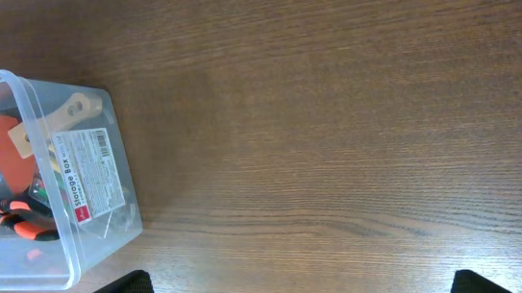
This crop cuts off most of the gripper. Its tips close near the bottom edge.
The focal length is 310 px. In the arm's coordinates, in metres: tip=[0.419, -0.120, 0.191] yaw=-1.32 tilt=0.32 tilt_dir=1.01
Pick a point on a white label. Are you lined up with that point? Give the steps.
White label: pixel (84, 152)
Where the gripper would land: (347, 167)
Offset right in the image ≈ -0.233 m
Offset up in the image ≈ 0.014 m
Image right, in the arm's axes = (cos(yaw), sin(yaw)) = (cos(-1.32), sin(-1.32)) = (0.248, -0.969)
Image up, in the arm's axes = (-sin(yaw), cos(yaw)) = (0.969, 0.248)
Move = offset right * image right + offset up * image up = -0.233 * (0.248, -0.969) + 0.014 * (0.969, 0.248) = (-0.044, 0.229) m
Target = tip + move = (0.419, -0.120) + (-0.044, 0.229) = (0.375, 0.109) m
Length of the move = sqrt((-0.044)^2 + 0.229^2) = 0.233 m
Lined up (within 0.02 m)? 0.233 >= 0.02, so no
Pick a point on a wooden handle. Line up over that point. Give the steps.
Wooden handle: pixel (82, 107)
Where the gripper would land: (347, 167)
Offset right in the image ≈ -0.244 m
Offset up in the image ≈ 0.054 m
Image right, in the arm's axes = (cos(yaw), sin(yaw)) = (cos(-1.32), sin(-1.32)) = (0.248, -0.969)
Image up, in the arm's axes = (-sin(yaw), cos(yaw)) = (0.969, 0.248)
Move = offset right * image right + offset up * image up = -0.244 * (0.248, -0.969) + 0.054 * (0.969, 0.248) = (-0.008, 0.250) m
Target = tip + move = (0.419, -0.120) + (-0.008, 0.250) = (0.411, 0.130) m
Length of the move = sqrt((-0.008)^2 + 0.250^2) = 0.250 m
Lined up before the move (within 0.02 m)? 0.250 >= 0.02, so no
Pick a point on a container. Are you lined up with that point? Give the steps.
Container: pixel (64, 135)
Where the gripper would land: (347, 167)
Offset right in the image ≈ -0.234 m
Offset up in the image ≈ 0.030 m
Image right, in the arm's axes = (cos(yaw), sin(yaw)) = (cos(-1.32), sin(-1.32)) = (0.248, -0.969)
Image up, in the arm's axes = (-sin(yaw), cos(yaw)) = (0.969, 0.248)
Move = offset right * image right + offset up * image up = -0.234 * (0.248, -0.969) + 0.030 * (0.969, 0.248) = (-0.029, 0.234) m
Target = tip + move = (0.419, -0.120) + (-0.029, 0.234) = (0.390, 0.114) m
Length of the move = sqrt((-0.029)^2 + 0.234^2) = 0.236 m
Lined up (within 0.02 m)? 0.236 >= 0.02, so no
